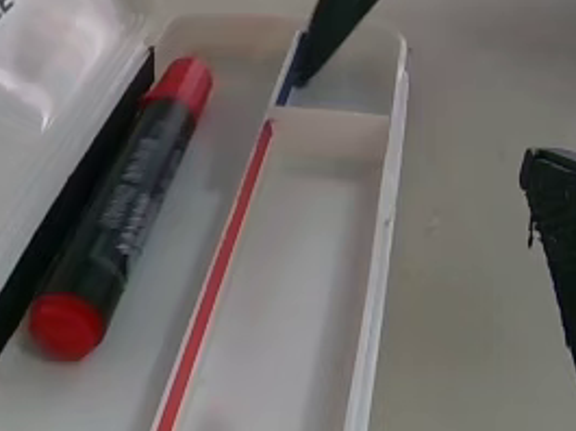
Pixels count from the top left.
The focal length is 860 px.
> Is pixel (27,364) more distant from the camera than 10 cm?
Yes.
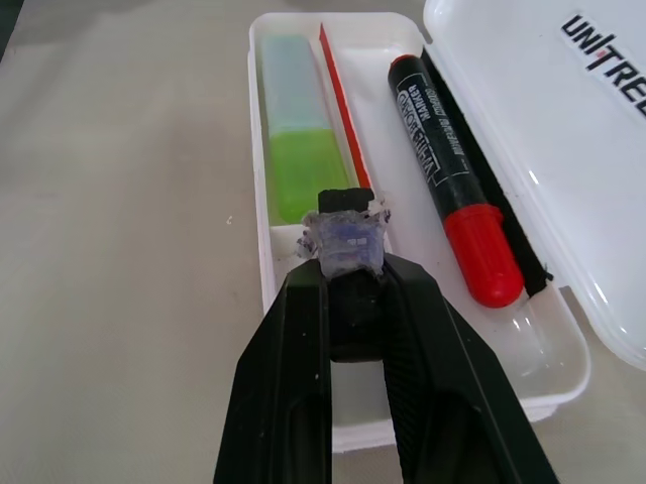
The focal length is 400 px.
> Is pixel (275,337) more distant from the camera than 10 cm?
No.
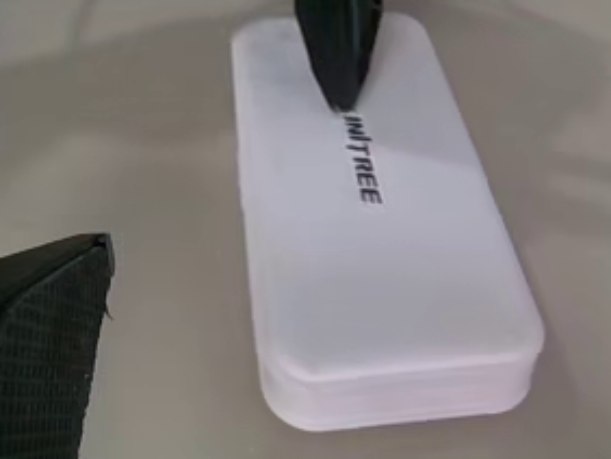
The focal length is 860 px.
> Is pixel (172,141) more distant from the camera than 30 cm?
Yes.
